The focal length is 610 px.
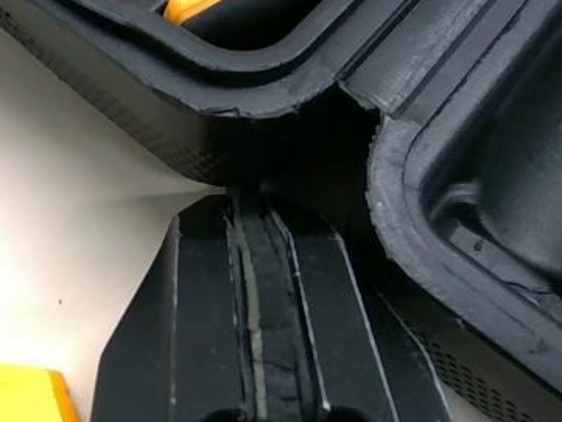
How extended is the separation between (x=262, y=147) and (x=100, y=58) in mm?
22

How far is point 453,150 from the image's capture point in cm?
7.5

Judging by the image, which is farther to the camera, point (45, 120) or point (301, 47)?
point (45, 120)

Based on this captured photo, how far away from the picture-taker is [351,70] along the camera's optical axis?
74mm

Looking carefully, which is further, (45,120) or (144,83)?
(45,120)

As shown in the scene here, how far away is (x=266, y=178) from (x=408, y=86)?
0.021 metres

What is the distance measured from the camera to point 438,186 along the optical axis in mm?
76

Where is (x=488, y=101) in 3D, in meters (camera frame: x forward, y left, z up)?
(0.079, -0.026, 0.014)

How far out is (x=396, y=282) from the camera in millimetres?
67

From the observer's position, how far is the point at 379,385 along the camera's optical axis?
58mm

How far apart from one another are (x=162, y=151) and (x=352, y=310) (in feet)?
0.120

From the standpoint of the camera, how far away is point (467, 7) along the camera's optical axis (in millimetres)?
82

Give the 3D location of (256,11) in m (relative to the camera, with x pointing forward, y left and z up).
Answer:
(0.082, 0.003, 0.027)

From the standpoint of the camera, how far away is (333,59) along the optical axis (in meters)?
0.074

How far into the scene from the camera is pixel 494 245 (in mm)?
95

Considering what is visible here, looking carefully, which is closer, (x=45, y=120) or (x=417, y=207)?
(x=417, y=207)

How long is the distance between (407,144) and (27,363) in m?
0.062

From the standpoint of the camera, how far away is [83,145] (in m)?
0.104

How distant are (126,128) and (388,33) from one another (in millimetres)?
39

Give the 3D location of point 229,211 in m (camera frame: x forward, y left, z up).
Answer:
(0.076, 0.006, 0.000)

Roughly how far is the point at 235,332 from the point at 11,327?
0.048 m
